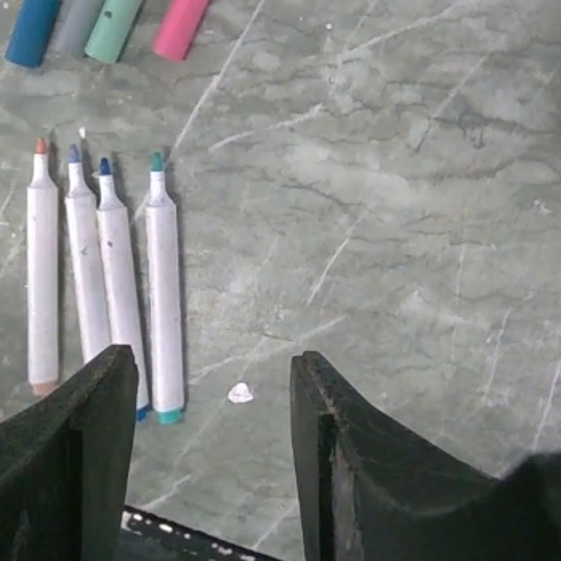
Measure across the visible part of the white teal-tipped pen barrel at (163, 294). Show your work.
Actual span ≈ 11.2 cm
Edge pixels: (158, 152), (169, 422)
Apparent span = √((169 − 158)² + (422 − 152)²) = 270 px
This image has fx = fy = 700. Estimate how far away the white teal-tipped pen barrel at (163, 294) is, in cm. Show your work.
Depth = focal length × actual span ÷ apparent span = 700 × 11.2 ÷ 270 = 29.0 cm
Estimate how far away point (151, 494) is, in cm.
31.7
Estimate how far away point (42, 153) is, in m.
0.282
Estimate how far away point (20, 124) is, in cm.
28.8
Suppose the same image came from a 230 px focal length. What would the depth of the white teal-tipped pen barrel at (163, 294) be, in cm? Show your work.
Depth = focal length × actual span ÷ apparent span = 230 × 11.2 ÷ 270 = 9.5 cm
